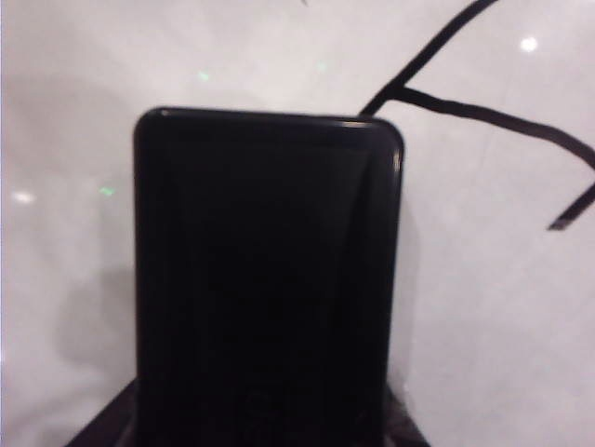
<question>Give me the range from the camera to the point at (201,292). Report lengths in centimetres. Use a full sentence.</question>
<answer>From where the picture was taken, the point at (201,292) is about 8.3 centimetres away.</answer>
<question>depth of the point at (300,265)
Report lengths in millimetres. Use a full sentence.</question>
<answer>The depth of the point at (300,265) is 82 millimetres.</answer>
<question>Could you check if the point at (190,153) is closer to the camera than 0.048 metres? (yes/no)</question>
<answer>no</answer>
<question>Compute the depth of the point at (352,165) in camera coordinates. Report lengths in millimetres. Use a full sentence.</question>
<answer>The point at (352,165) sits 80 millimetres from the camera.</answer>
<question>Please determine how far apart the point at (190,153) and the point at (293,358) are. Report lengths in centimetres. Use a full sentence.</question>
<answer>From the point at (190,153) to the point at (293,358) it is 4.5 centimetres.</answer>
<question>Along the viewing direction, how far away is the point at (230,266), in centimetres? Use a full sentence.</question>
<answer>The z-distance from the camera to the point at (230,266) is 8.2 centimetres.</answer>
